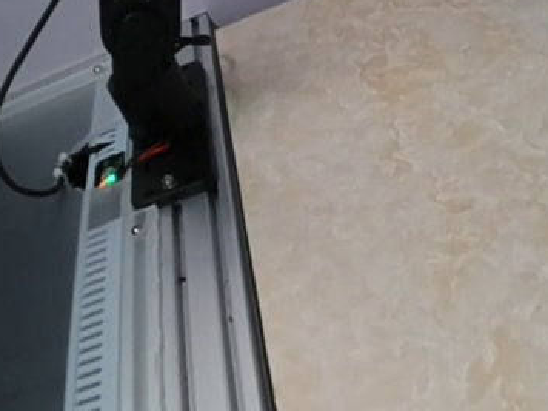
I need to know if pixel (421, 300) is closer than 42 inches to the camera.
Yes.
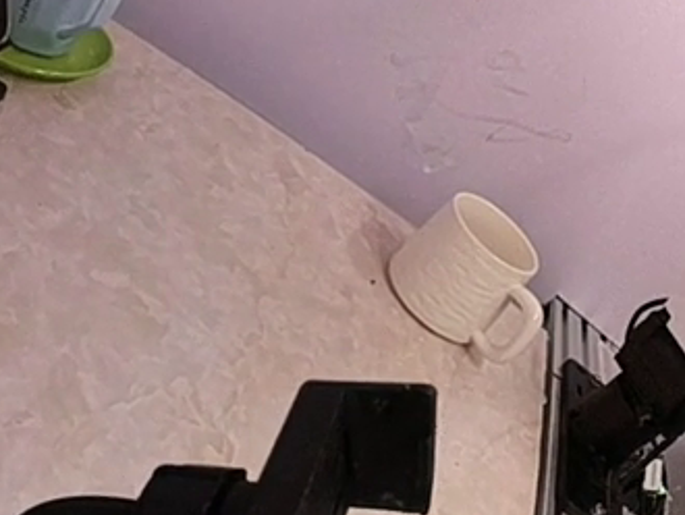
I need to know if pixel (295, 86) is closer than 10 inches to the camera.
No.
